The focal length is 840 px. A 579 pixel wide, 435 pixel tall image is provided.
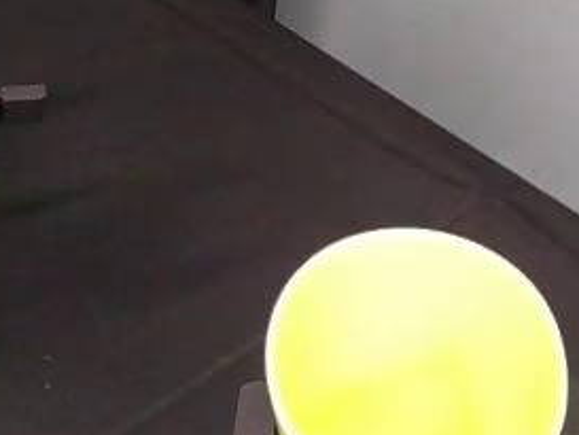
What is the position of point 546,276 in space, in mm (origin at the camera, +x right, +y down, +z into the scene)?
(142, 33, 456)

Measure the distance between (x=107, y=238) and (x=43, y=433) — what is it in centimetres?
12.1

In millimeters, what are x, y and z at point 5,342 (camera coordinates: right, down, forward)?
(-130, 57, 400)

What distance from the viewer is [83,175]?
19.53 inches

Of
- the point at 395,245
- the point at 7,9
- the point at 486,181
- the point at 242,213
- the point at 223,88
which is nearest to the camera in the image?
the point at 395,245

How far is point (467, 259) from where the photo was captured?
6.54 inches

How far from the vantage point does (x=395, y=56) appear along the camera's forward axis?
95.5cm

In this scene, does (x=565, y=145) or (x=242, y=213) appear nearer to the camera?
(x=242, y=213)

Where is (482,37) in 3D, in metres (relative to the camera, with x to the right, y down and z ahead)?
(0.199, -0.186, 0.839)

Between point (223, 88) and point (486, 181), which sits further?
point (223, 88)

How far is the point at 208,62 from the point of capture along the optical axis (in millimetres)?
605

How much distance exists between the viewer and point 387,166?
525mm

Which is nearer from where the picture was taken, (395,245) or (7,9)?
(395,245)

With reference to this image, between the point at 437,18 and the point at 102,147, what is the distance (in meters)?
0.483

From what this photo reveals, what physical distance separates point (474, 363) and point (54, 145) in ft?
1.286

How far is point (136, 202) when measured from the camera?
0.481 meters

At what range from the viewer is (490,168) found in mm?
529

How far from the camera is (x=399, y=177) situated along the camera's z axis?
0.516m

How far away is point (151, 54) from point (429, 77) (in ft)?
1.341

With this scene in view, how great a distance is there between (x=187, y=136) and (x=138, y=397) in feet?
0.657

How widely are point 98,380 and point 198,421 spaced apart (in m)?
0.050

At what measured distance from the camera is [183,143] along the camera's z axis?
52.7cm

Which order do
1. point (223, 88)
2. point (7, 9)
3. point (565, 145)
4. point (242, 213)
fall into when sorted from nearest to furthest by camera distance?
1. point (242, 213)
2. point (223, 88)
3. point (7, 9)
4. point (565, 145)
